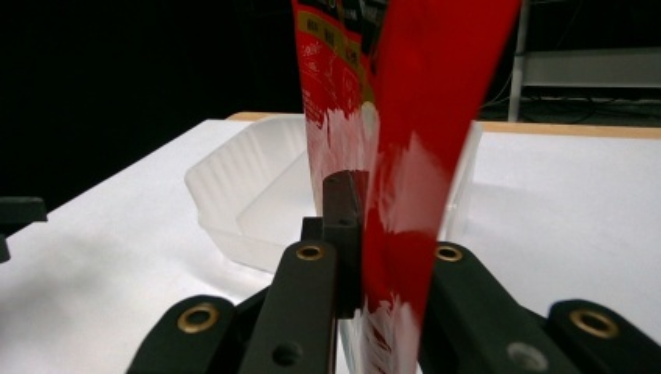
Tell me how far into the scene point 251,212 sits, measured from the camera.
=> Roughly 293 millimetres
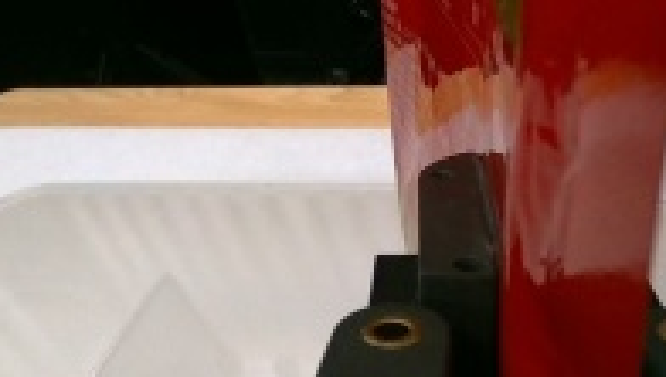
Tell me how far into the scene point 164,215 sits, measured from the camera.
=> Roughly 253 millimetres
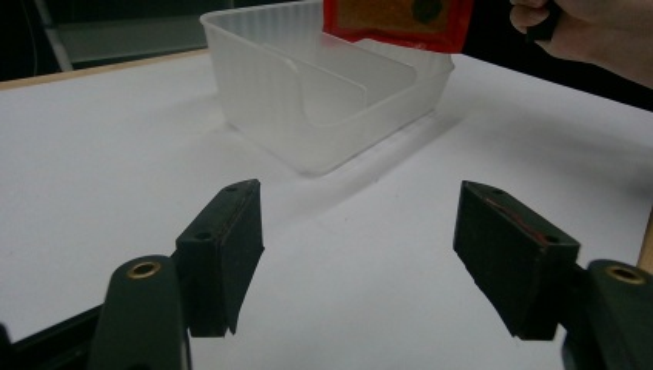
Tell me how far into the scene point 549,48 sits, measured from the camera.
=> Roughly 290 millimetres
